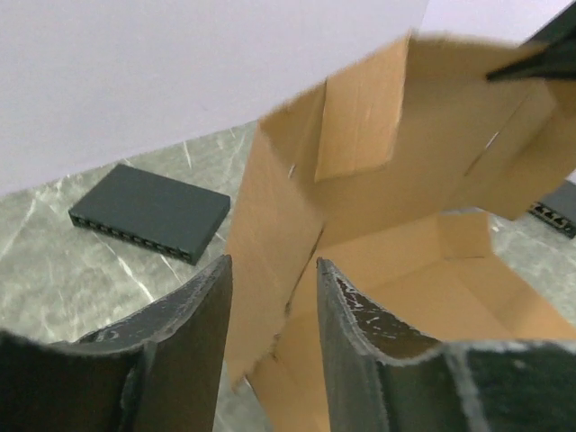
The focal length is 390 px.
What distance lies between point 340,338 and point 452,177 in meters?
0.349

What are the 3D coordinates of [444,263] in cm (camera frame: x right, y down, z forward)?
(19.2, 5.8, 47.6)

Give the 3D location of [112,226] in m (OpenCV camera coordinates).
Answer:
(-0.196, 0.012, 0.436)

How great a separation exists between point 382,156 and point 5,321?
0.387 meters

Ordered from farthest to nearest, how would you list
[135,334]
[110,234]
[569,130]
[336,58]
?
1. [336,58]
2. [110,234]
3. [569,130]
4. [135,334]

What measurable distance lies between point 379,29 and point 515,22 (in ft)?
0.748

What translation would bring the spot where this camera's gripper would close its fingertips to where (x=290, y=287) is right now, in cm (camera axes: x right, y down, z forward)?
(0.6, 2.0, 5.8)

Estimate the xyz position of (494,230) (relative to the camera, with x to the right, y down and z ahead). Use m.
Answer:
(0.288, 0.021, 0.537)

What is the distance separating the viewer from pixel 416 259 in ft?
1.514

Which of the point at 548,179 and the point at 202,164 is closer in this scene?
the point at 548,179

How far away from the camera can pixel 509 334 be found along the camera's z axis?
41.3 centimetres

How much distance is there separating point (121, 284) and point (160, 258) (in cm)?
5.0

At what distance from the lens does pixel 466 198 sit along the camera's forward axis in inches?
17.43

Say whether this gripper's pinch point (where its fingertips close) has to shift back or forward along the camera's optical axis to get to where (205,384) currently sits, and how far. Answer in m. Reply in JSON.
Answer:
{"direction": "back", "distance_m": 0.051}

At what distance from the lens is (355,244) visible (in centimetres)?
41.9

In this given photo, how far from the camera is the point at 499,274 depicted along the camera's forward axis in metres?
0.444

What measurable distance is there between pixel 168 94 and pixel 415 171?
0.371 meters

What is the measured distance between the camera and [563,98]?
1.041ft

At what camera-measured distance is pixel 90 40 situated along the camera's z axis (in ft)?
1.462

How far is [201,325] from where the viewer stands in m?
0.093

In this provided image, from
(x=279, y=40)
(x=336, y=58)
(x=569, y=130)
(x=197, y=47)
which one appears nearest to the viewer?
(x=569, y=130)

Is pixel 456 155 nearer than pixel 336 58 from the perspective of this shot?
Yes

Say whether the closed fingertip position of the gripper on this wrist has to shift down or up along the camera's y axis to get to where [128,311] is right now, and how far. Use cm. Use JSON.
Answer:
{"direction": "down", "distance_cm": 7.8}

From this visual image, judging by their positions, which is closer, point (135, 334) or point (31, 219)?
point (135, 334)

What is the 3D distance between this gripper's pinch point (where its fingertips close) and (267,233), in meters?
0.068

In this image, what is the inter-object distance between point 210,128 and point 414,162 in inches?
15.30

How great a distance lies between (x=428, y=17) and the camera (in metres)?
0.771
